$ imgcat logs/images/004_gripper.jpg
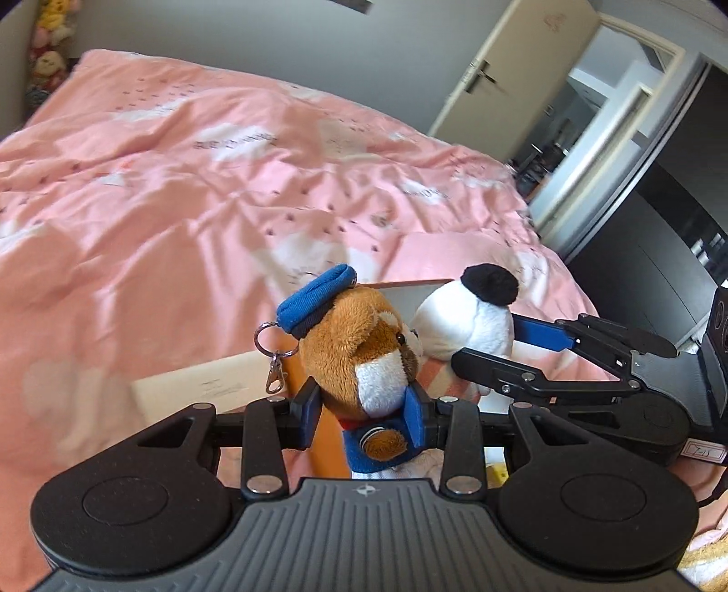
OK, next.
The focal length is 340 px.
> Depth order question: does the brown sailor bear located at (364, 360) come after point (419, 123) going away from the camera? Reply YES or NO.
NO
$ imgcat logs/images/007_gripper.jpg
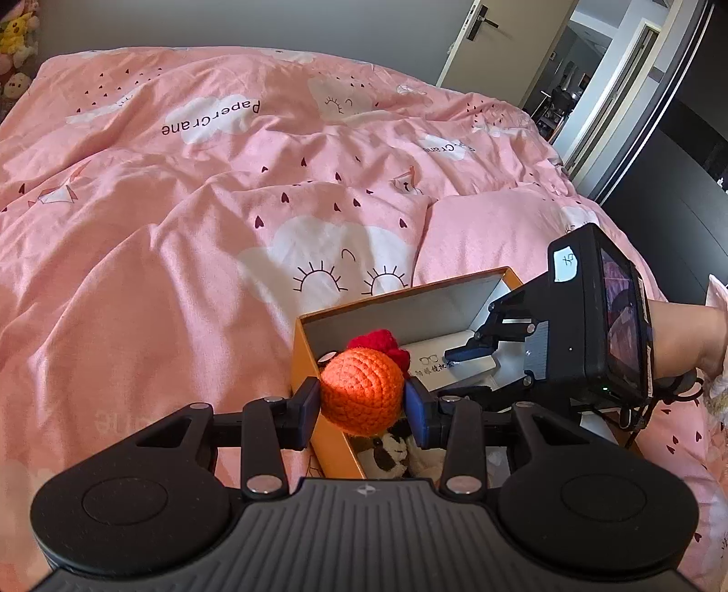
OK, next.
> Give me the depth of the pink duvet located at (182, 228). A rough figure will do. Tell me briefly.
Approximately 308 millimetres.
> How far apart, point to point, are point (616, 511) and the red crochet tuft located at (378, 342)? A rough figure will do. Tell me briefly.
Looks like 137 millimetres.
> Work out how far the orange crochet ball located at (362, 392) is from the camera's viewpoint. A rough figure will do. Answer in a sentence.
The orange crochet ball located at (362, 392) sits about 142 millimetres away.
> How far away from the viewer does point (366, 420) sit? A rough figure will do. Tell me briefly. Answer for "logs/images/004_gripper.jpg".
Approximately 141 millimetres.
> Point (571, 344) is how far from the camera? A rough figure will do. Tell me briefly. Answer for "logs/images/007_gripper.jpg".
Maybe 136 millimetres.
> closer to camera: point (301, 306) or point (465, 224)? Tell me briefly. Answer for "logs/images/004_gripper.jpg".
Point (301, 306), by the look of it.
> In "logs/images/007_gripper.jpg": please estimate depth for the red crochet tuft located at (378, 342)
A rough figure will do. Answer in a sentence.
It's roughly 170 millimetres from the lens.
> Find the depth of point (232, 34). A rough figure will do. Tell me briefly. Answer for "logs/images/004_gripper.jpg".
About 1313 millimetres.
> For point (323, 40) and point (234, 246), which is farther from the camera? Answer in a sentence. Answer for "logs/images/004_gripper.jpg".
That's point (323, 40).
